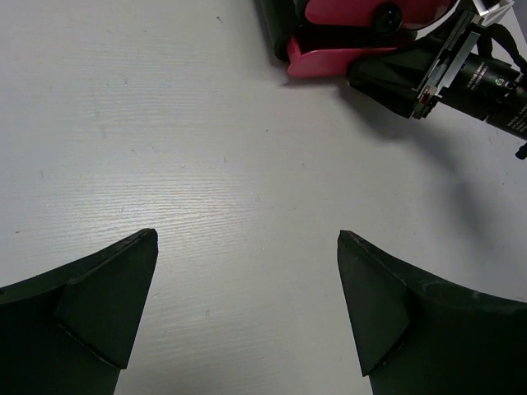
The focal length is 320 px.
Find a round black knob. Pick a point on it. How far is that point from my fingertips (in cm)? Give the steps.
Where the fingertips would meet: at (245, 237), depth ≈ 14.9 cm
Round black knob: at (387, 20), depth ≈ 33.0 cm
Forward = object depth - fingertip depth = 33.0 - 14.9 = 18.1 cm
Right of the fingertips ≈ 14.0 cm
Down from the fingertips ≈ -20.2 cm
Distance = √(forward² + right² + down²) = √(18.1² + 14.0² + (-20.2)²) = 30.5 cm
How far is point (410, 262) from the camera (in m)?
0.383
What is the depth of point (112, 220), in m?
0.289
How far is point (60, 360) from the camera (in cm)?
7.8
